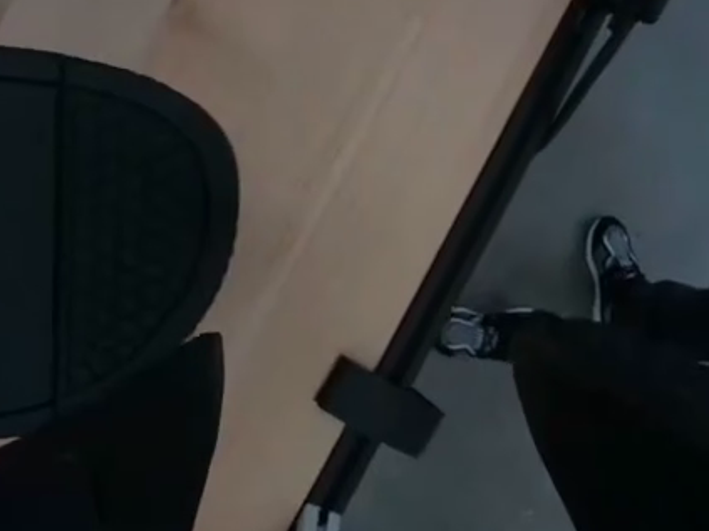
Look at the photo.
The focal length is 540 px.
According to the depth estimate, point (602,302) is 1303 millimetres from the camera.
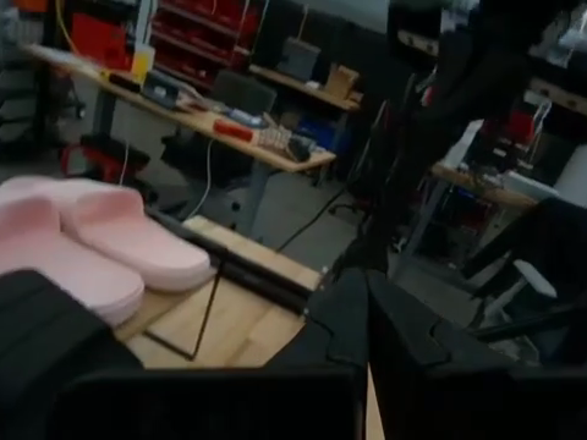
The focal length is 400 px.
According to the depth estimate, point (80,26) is 2827 millimetres from the camera.
